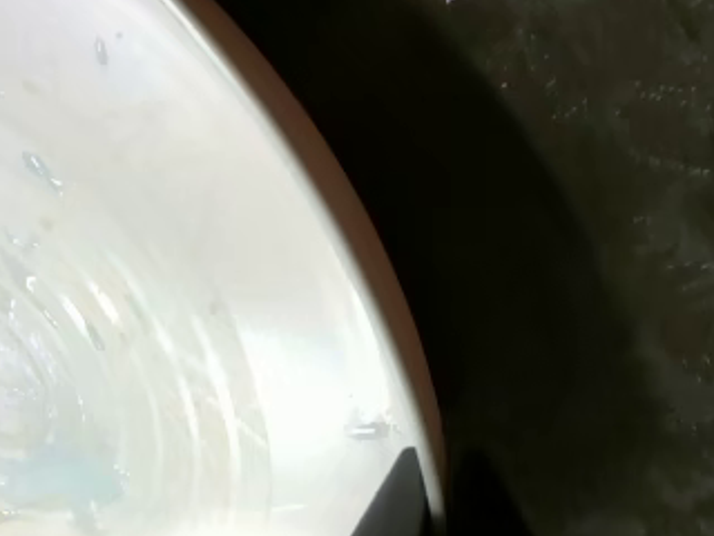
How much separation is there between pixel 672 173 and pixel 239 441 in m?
0.077

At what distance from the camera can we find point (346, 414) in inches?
4.17

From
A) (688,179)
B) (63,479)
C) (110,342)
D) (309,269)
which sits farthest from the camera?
(63,479)

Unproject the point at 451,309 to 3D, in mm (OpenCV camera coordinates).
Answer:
(13, 5, 97)

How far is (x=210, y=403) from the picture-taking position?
0.382 ft

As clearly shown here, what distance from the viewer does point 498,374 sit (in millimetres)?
99

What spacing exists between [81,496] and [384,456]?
69 mm

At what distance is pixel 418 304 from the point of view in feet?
0.325

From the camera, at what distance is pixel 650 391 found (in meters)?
0.090

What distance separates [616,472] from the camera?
3.91 inches

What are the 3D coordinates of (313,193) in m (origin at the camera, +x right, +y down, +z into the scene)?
(-0.005, -0.009, 0.089)

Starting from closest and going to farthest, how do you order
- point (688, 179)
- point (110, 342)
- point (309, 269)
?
point (688, 179) → point (309, 269) → point (110, 342)

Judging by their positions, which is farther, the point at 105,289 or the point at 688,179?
the point at 105,289

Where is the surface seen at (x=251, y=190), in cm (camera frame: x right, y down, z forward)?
(-1.3, -1.0, 9.4)

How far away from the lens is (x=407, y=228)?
3.69 inches

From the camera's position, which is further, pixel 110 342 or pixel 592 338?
pixel 110 342

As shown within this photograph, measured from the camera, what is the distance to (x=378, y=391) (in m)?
0.102

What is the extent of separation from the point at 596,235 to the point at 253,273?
0.152 ft

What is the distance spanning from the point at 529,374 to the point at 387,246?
26mm

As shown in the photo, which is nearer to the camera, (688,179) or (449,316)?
(688,179)

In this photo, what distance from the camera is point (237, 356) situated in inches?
4.31

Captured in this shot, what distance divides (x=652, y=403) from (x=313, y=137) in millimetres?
55

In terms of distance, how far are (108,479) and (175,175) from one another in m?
0.067
